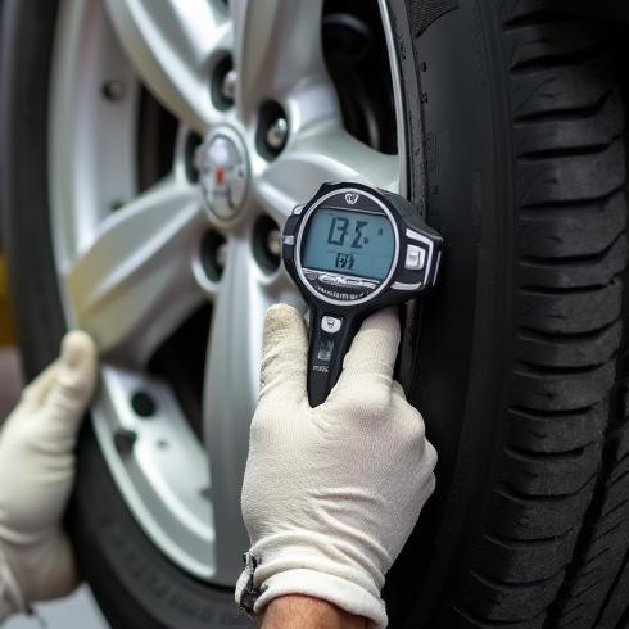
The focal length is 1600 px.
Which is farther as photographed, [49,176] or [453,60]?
[49,176]

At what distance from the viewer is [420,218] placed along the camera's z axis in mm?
1014

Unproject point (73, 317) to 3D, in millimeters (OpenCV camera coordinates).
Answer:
(-223, 3, 1483)

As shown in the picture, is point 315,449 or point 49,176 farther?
point 49,176

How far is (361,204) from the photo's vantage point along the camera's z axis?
103cm

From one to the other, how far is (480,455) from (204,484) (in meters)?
0.44

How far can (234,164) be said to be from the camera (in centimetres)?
122

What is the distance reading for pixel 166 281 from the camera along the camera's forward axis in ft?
4.44

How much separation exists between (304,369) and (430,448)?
11cm

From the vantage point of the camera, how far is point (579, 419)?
97 centimetres

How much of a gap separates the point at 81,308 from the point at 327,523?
1.64 feet

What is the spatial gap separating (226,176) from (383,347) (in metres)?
0.24

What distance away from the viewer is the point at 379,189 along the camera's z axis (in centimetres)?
102

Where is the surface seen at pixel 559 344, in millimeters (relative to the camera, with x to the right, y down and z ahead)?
(143, 17, 952)

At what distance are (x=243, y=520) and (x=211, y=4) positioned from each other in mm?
413

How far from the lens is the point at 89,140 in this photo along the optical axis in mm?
1474

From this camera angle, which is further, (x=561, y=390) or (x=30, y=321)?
(x=30, y=321)

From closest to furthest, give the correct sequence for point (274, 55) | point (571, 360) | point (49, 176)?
point (571, 360) < point (274, 55) < point (49, 176)

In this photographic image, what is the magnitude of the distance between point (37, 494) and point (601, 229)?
0.72 meters

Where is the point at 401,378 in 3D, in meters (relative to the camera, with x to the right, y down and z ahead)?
(0.06, 0.04, 1.07)

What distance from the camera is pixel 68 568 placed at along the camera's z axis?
5.07ft

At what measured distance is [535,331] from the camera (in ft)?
3.13

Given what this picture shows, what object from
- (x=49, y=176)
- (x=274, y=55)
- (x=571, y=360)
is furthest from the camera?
(x=49, y=176)
